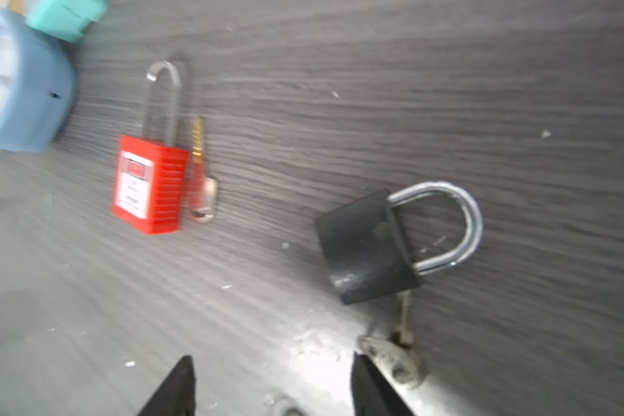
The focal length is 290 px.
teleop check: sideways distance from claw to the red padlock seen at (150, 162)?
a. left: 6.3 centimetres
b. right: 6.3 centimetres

a

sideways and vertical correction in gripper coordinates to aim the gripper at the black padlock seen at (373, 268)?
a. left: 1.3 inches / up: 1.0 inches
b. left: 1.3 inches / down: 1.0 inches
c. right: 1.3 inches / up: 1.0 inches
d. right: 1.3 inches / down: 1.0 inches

c

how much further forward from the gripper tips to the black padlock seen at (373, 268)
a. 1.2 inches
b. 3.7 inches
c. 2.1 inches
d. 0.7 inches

d

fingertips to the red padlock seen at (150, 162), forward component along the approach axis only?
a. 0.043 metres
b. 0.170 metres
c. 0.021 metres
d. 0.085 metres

d

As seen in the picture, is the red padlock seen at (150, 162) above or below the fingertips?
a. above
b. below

a

